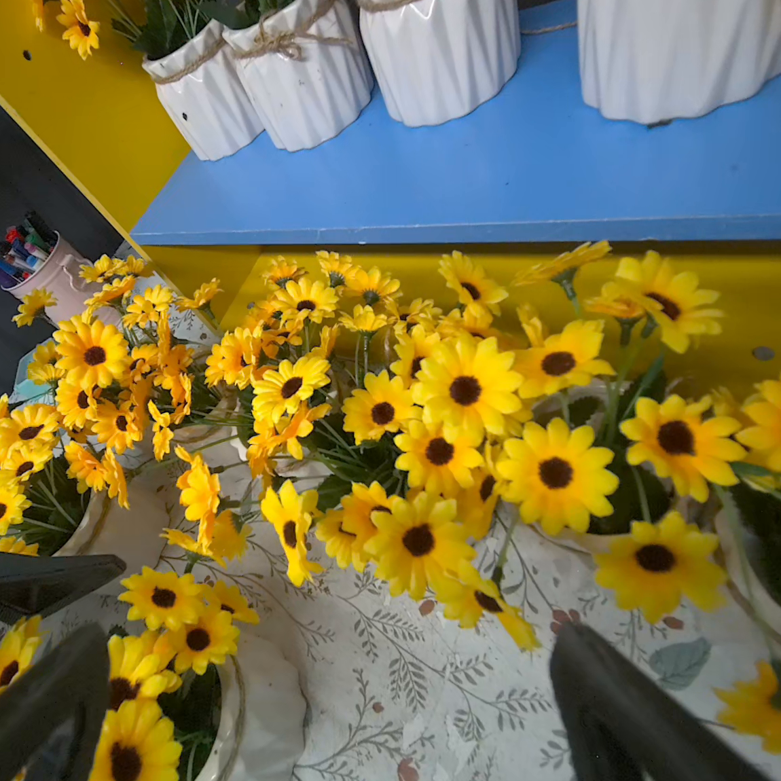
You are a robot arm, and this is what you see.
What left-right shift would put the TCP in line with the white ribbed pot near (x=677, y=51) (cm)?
14.3 cm to the right
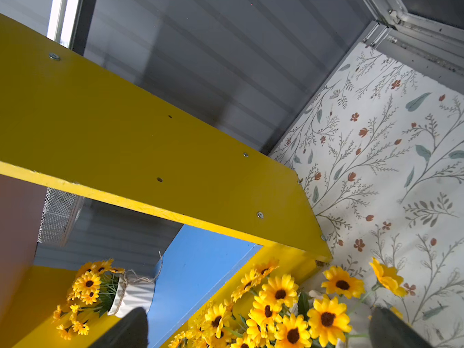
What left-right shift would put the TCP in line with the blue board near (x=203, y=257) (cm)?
10.7 cm to the left
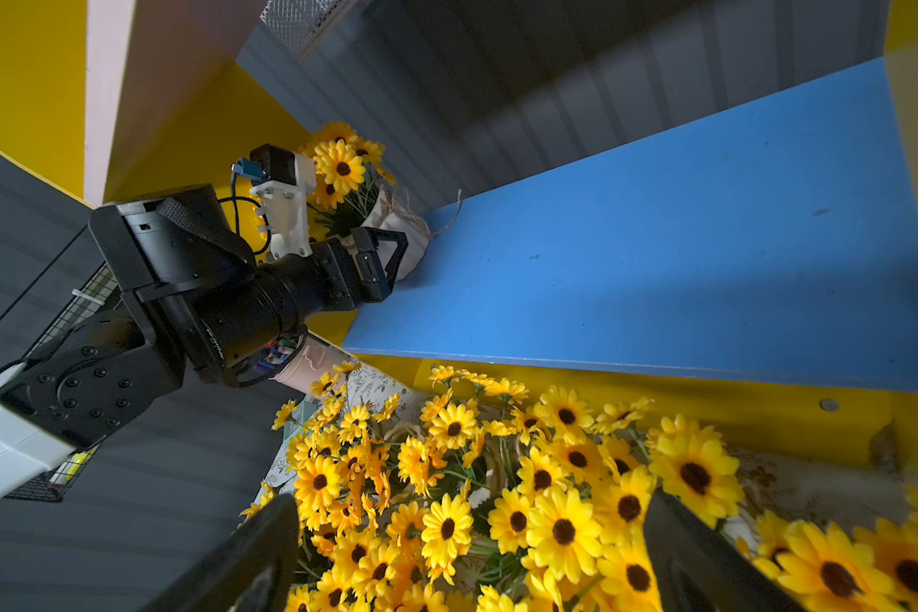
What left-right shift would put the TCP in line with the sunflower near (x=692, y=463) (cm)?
10.1 cm to the right
